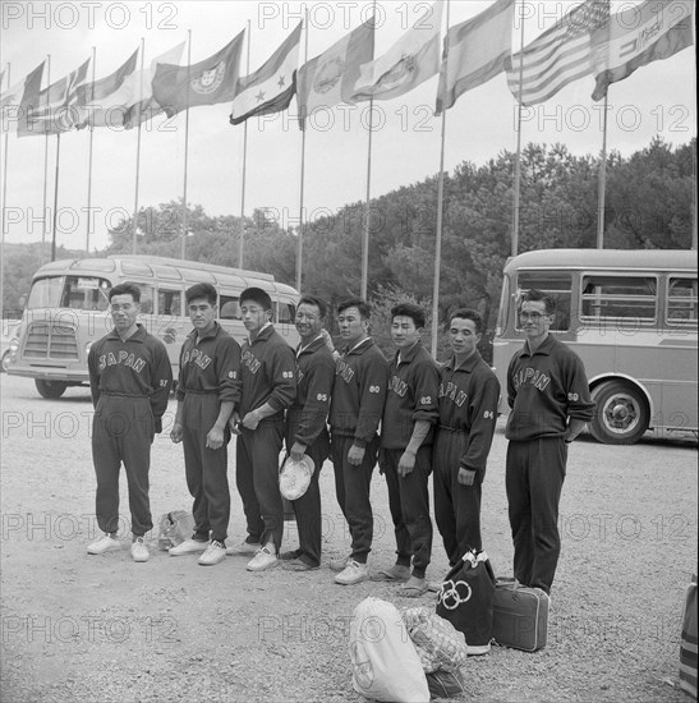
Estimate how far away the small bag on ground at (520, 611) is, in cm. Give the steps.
Opposite edges: (516, 582), (516, 650)
Physical size ~ 35.5 cm
Apparent size = 650 - 582 = 68 px
Focal length ~ 900 px
Distance = focal length * physical size / apparent size = 900 * 35.5 / 68 = 469.9 cm
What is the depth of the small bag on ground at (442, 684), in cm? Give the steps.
Opposite edges: (428, 684), (464, 684)
Physical size ~ 16.4 cm
Apparent size = 464 - 428 = 36 px
Distance = focal length * physical size / apparent size = 900 * 16.4 / 36 = 410.0 cm
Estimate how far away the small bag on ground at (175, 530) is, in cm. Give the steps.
Opposite edges: (168, 512), (168, 551)
Physical size ~ 28.3 cm
Apparent size = 551 - 512 = 39 px
Distance = focal length * physical size / apparent size = 900 * 28.3 / 39 = 653.1 cm
